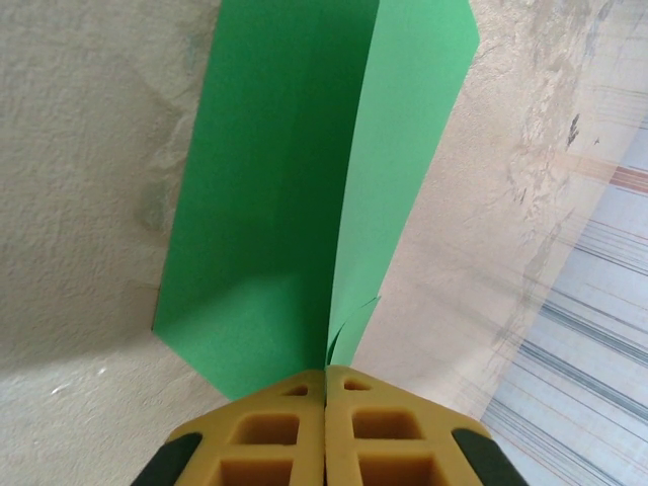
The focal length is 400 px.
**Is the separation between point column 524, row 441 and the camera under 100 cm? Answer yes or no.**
yes

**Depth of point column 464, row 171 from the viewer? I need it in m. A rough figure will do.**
around 0.18 m

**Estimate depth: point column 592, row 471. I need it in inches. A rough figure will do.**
around 23 in

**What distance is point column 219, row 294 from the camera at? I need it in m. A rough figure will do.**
around 0.10 m

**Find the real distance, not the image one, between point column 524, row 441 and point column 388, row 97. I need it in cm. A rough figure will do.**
around 71 cm

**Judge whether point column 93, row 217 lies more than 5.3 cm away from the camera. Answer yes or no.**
yes

